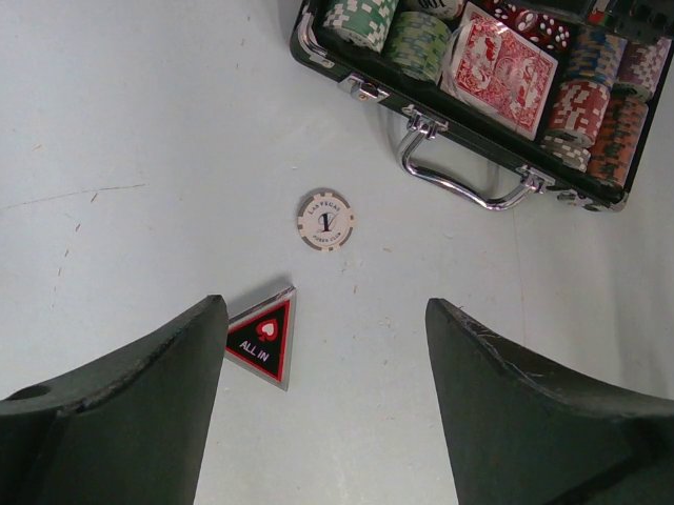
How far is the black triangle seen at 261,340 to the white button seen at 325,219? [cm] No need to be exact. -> 9 cm.
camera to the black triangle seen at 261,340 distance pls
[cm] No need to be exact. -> 29 cm.
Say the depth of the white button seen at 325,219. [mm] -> 310 mm.
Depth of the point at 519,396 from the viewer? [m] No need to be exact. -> 0.08 m.
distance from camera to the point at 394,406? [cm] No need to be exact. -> 35 cm.
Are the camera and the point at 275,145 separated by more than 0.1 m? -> Yep.
